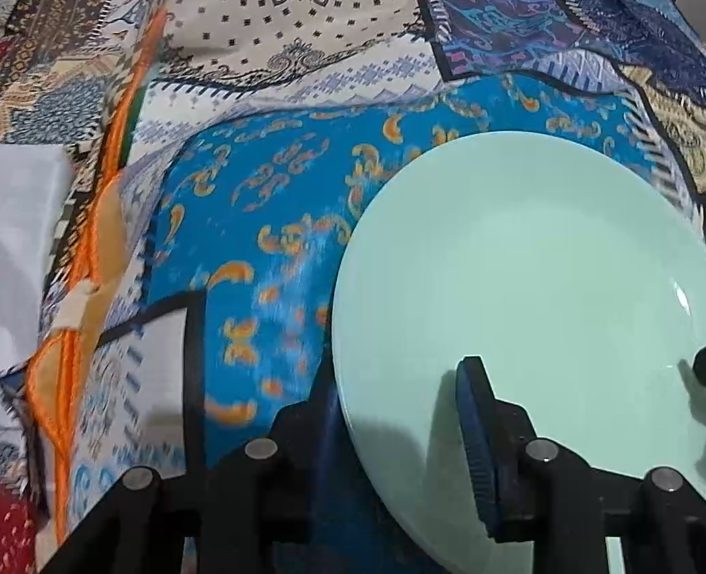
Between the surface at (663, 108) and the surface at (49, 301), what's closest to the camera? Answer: It looks like the surface at (663, 108) is nearer.
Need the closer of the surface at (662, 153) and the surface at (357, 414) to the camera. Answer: The surface at (357, 414) is closest.
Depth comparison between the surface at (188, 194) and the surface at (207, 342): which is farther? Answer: The surface at (188, 194) is further.
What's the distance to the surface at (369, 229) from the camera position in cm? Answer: It's 13.0 centimeters away.
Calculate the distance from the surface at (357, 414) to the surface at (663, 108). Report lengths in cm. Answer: Straight line: 24.4 centimeters.
